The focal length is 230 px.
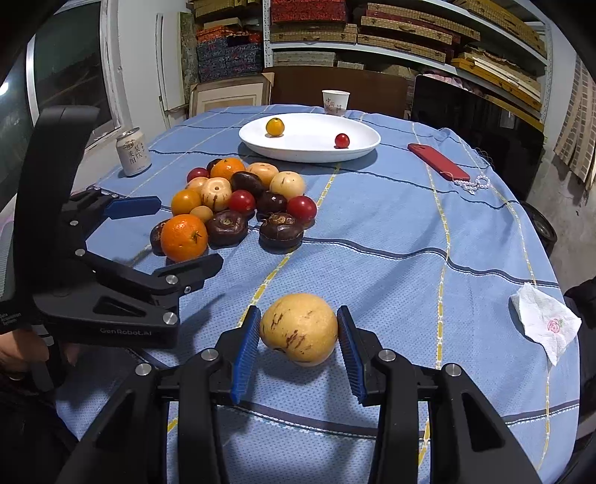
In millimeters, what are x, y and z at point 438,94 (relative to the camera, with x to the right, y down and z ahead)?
(766, -875, 855)

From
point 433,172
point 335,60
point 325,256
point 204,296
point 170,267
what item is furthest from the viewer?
point 335,60

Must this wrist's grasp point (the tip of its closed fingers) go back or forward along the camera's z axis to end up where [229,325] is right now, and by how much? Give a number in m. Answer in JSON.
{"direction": "forward", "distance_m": 0.030}

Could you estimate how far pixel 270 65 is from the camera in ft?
3.632

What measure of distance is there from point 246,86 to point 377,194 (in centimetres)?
140.2

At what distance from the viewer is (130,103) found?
0.890 m

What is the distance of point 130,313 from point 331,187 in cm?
26.8

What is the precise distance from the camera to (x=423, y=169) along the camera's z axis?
35.1cm

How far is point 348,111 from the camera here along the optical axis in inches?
23.51

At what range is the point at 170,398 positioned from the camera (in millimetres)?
61

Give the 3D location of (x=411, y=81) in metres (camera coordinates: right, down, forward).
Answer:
(0.644, -0.998, 0.926)

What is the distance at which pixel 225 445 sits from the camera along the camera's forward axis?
0.317 ft

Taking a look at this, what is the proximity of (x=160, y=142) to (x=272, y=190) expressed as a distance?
0.442 meters

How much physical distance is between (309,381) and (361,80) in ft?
4.782

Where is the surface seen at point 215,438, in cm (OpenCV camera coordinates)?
(-2.3, 5.0, 4.4)

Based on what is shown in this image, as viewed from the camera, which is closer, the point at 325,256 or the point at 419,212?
the point at 325,256

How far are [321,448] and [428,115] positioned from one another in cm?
144.1

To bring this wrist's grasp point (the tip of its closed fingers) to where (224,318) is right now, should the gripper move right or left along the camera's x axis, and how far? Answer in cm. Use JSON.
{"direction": "left", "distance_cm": 5.8}

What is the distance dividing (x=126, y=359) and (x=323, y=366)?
153 millimetres

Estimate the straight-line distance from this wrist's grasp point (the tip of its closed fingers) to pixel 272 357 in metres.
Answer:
0.041

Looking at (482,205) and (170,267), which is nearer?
(170,267)

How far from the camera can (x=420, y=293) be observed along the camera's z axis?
0.172 meters

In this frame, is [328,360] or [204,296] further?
[204,296]

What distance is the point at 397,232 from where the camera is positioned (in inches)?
9.12

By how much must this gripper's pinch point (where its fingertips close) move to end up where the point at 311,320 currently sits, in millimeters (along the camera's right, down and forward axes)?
(5, -4, -22)

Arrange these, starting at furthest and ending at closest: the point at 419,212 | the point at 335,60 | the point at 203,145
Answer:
1. the point at 335,60
2. the point at 203,145
3. the point at 419,212

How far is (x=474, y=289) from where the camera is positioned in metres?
0.176
